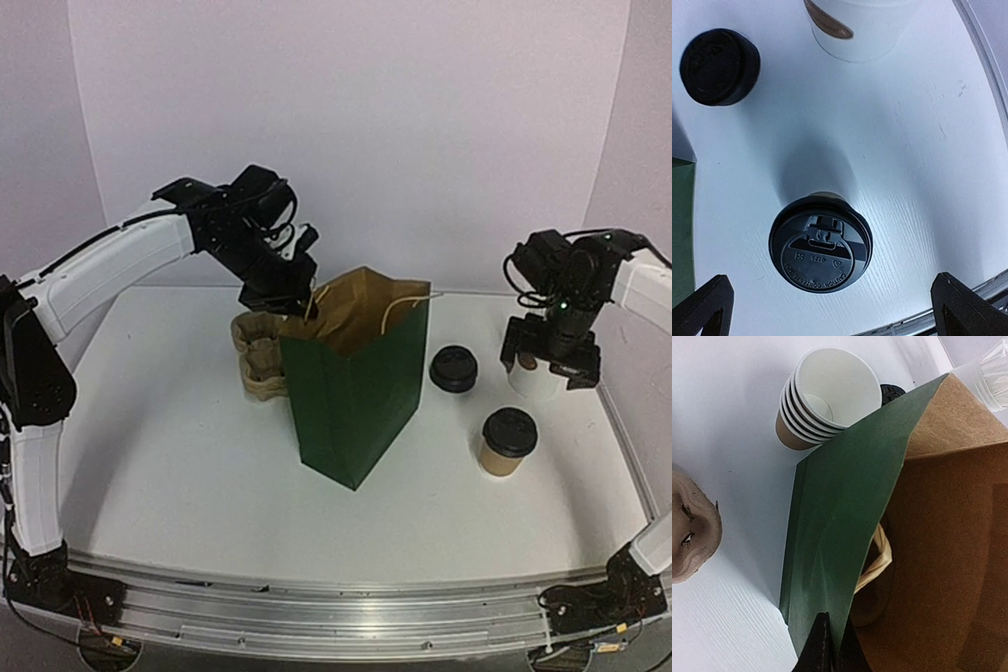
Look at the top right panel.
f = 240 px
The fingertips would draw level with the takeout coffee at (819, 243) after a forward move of 7.8 centimetres.
